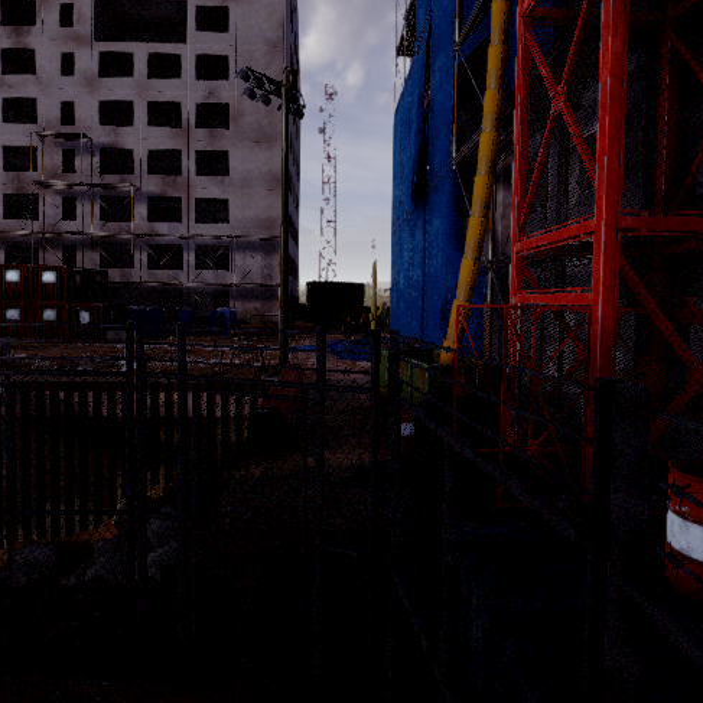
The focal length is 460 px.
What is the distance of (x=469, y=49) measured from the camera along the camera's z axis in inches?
594

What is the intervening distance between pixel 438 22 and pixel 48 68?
36.0m

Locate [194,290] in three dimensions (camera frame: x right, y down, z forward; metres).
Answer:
(-13.57, -5.37, 39.42)

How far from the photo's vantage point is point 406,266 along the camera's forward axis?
84.8ft

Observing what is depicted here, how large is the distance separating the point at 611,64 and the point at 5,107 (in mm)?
52681

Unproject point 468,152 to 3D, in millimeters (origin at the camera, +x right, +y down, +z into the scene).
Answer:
(3942, -6756, 15188)

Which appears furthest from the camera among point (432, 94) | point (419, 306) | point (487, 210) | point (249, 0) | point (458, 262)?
point (249, 0)

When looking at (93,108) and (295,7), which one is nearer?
(93,108)

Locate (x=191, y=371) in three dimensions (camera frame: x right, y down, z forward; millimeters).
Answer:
(-6556, 754, 18911)

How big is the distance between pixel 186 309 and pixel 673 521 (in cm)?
3706

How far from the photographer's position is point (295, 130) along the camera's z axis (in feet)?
162

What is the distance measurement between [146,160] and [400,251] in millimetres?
24958

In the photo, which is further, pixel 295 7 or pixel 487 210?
pixel 295 7

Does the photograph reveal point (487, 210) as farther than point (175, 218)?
No

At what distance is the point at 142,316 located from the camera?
34954 mm

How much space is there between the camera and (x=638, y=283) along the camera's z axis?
552cm

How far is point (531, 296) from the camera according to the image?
7.34 metres

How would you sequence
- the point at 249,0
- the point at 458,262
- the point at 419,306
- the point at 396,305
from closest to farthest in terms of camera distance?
the point at 458,262
the point at 419,306
the point at 396,305
the point at 249,0

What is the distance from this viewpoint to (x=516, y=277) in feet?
26.2

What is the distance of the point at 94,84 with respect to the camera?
3713 centimetres

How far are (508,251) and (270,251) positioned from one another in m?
26.7

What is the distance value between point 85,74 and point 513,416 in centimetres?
4635

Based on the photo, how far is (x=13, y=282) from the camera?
102 ft
